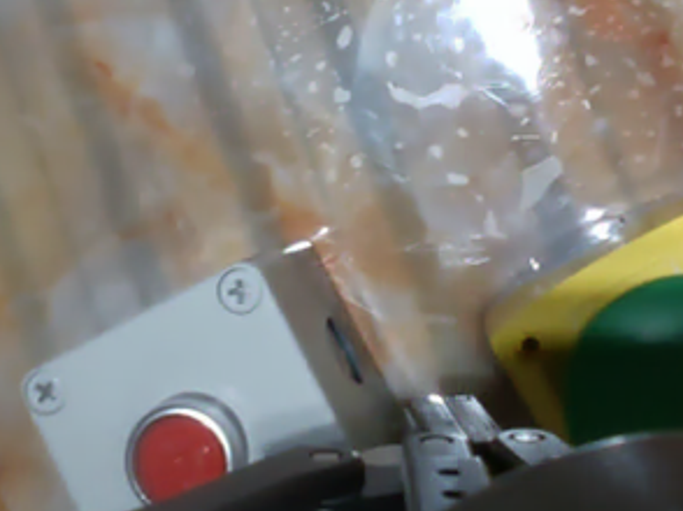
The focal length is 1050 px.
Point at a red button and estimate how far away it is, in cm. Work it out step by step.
Pixel: (177, 456)
Opposite edges: (133, 470), (219, 435)
Apparent size = sqrt((219 - 133)^2 + (470 - 435)^2) = 93 px
Real size: about 2.3 cm
Distance from the camera = focal length * real size / apparent size = 1050 * 2.3 / 93 = 26.0 cm
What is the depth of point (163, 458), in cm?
25.7
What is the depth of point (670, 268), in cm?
26.1
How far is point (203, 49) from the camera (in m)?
0.354
